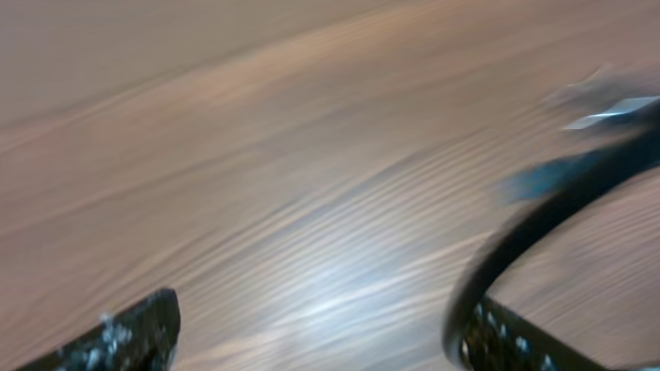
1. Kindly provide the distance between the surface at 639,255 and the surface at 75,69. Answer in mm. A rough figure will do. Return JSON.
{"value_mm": 695}
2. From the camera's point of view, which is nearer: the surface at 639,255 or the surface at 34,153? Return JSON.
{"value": "surface at 639,255"}
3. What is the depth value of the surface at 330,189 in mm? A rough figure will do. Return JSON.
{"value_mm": 412}
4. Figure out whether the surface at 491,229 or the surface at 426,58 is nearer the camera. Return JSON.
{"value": "surface at 491,229"}
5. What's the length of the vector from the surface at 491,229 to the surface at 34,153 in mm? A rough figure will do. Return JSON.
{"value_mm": 576}
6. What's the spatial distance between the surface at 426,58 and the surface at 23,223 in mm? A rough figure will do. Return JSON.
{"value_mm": 558}
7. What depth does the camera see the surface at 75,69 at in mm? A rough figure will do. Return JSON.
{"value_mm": 446}
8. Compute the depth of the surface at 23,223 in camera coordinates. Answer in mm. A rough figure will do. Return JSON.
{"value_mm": 409}
